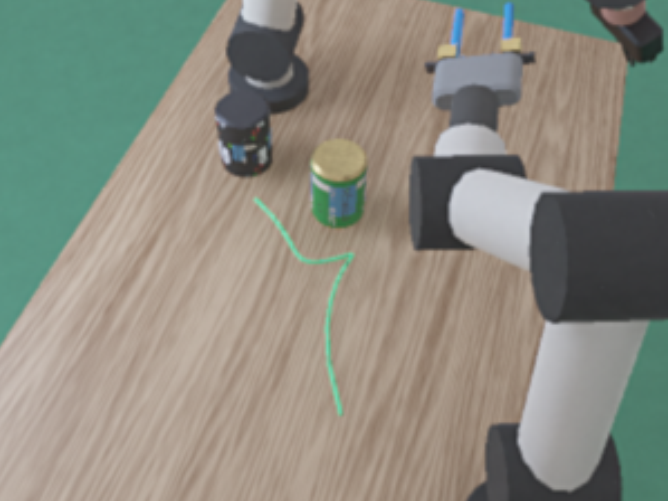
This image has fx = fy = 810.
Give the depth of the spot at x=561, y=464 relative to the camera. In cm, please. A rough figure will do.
66
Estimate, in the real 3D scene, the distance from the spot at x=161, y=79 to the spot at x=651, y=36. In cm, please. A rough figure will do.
196
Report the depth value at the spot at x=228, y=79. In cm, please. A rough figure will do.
125
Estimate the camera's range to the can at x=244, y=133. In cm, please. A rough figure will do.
110
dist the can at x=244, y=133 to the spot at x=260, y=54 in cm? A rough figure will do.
14
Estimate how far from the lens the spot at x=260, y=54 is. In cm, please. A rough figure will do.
116
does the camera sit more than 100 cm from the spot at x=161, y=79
Yep.
